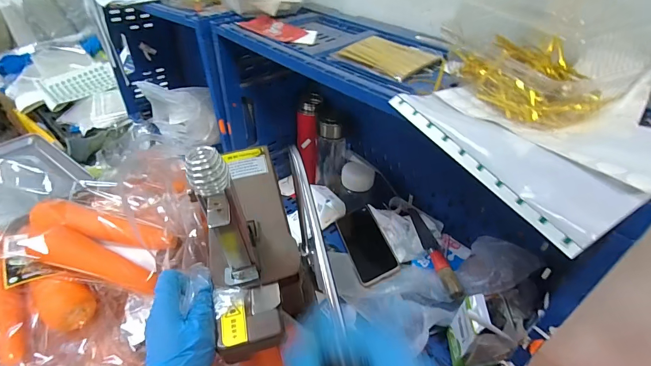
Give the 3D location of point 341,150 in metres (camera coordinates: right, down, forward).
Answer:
(0.034, -0.068, 0.733)

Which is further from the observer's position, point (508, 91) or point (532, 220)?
point (508, 91)

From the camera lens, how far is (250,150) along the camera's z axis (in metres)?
0.498

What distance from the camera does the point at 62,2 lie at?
1531 mm

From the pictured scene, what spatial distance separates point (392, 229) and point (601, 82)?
406mm

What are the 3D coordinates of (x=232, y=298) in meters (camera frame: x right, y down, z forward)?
(-0.092, 0.114, 0.344)

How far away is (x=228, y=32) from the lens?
535mm

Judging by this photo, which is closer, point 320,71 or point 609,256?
point 609,256

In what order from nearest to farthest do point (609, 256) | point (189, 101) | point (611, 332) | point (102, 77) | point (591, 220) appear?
point (591, 220) → point (609, 256) → point (611, 332) → point (189, 101) → point (102, 77)

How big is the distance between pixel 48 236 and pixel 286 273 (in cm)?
31.4

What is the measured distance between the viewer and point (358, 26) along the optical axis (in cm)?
57.4

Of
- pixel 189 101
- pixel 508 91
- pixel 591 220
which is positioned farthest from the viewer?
pixel 189 101

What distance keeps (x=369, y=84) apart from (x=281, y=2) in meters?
0.283

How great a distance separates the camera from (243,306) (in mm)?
336

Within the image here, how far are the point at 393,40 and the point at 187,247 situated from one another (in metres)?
0.414

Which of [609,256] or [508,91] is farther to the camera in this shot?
[508,91]

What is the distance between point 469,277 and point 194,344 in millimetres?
426

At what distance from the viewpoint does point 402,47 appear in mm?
490

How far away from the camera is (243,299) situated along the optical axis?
342 mm

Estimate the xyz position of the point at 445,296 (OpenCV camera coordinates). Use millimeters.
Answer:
(192, 182, 557)

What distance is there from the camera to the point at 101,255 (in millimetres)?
463

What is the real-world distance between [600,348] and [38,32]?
206.6 centimetres

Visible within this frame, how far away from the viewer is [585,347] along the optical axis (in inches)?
23.34
